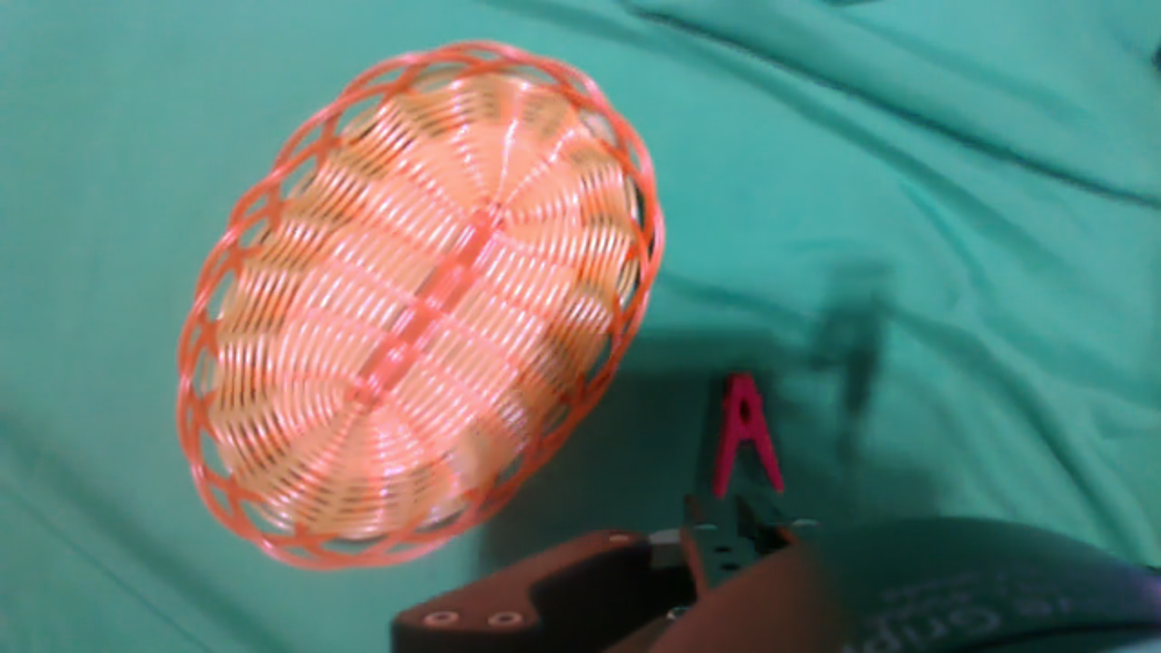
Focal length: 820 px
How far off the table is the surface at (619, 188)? 1.0 inches
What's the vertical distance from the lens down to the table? 13.6 inches
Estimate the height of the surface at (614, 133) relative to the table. 1.3 inches
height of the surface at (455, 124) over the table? 0.6 inches
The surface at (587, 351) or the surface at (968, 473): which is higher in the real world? The surface at (587, 351)
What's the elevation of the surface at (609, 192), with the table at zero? 0.9 inches
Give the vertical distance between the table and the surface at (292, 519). 1.2 inches
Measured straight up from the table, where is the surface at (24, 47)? 0.0 inches
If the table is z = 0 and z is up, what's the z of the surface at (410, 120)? 0.9 inches
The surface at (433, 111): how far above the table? 0.8 inches
